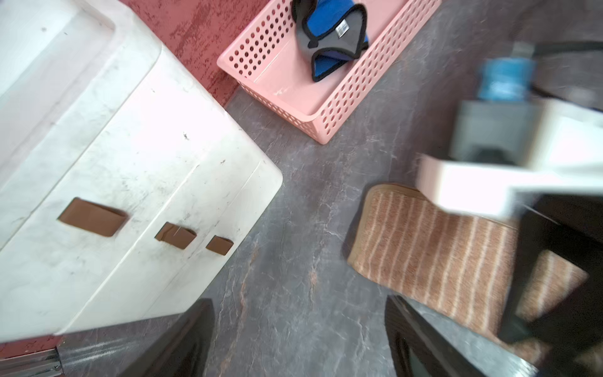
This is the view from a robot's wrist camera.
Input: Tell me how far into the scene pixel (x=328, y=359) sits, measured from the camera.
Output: Looks like 252mm.
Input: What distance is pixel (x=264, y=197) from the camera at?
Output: 335mm.
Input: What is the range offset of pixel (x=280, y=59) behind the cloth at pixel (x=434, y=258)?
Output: About 209mm further away.
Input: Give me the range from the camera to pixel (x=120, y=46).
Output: 140mm from the camera.
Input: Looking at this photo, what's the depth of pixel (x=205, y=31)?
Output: Roughly 410mm.
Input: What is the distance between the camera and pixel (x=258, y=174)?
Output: I'd say 299mm.
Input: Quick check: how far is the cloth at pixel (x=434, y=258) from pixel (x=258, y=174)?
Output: 244mm
